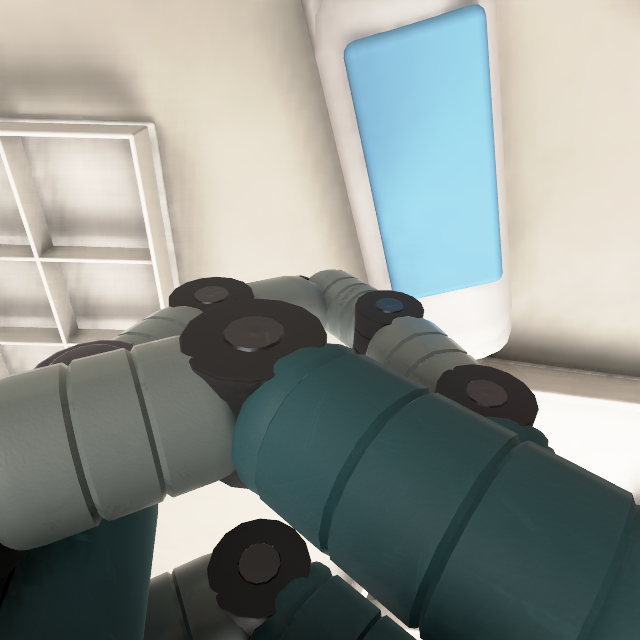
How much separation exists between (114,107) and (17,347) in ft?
0.702

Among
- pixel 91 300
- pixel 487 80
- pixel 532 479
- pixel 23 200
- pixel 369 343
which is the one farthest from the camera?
pixel 91 300

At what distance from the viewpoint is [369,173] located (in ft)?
0.695

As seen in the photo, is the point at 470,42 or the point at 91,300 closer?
the point at 470,42

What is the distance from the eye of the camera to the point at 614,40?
262mm

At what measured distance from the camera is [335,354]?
0.085m

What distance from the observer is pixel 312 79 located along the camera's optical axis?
0.275 meters

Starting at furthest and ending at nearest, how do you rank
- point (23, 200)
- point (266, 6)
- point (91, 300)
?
1. point (91, 300)
2. point (23, 200)
3. point (266, 6)

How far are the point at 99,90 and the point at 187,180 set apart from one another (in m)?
0.070

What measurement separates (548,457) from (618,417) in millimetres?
414

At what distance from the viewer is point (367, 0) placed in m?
0.183

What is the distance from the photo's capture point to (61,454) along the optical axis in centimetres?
6.9

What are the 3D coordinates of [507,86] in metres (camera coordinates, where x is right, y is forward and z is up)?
(0.111, 0.275, 0.138)

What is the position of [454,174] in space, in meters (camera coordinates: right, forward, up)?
(0.060, 0.209, 0.065)

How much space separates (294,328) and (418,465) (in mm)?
38

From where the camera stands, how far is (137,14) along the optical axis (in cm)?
25.8

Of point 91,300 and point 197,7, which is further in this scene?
point 91,300

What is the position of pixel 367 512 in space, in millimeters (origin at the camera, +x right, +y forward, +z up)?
(6, 63, -26)

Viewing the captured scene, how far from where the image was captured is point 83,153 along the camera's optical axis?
0.967ft

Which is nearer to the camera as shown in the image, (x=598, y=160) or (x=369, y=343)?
(x=369, y=343)

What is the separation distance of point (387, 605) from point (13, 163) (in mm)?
314

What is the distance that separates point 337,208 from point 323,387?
0.842 feet

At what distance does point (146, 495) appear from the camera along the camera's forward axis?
3.06 inches
